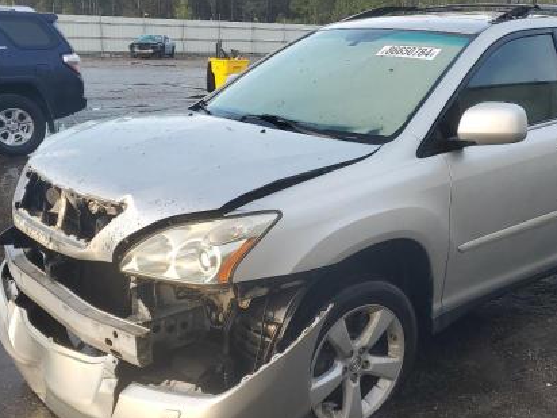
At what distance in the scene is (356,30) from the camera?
13.4 ft

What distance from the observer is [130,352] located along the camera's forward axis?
2433 mm

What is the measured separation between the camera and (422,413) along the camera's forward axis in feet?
10.5

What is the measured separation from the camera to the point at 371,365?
2986 millimetres

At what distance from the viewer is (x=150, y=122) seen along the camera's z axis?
11.6 ft

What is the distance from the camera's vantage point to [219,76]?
499 inches

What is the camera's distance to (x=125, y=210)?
2.58 meters

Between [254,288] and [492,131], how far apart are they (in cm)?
126

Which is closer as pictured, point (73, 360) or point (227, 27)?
point (73, 360)

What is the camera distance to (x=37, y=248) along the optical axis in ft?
10.4

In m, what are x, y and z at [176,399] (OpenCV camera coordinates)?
(-0.34, 0.65, 2.41)

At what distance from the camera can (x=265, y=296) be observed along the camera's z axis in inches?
102

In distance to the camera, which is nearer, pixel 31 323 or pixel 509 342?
pixel 31 323

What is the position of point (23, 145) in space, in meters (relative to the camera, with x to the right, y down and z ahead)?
(-3.17, -0.79, 9.17)

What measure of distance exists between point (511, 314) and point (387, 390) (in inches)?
62.9

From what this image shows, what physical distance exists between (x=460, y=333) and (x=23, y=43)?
713 cm

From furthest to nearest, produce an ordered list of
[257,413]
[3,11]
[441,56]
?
1. [3,11]
2. [441,56]
3. [257,413]

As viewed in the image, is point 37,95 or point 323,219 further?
point 37,95

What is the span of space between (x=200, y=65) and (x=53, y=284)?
28.6 meters

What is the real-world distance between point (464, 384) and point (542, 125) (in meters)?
1.43

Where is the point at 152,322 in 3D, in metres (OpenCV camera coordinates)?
(-0.43, 0.39, 2.47)

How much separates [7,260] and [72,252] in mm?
691

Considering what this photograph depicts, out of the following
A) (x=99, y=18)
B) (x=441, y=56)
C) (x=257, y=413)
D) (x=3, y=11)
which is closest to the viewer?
(x=257, y=413)
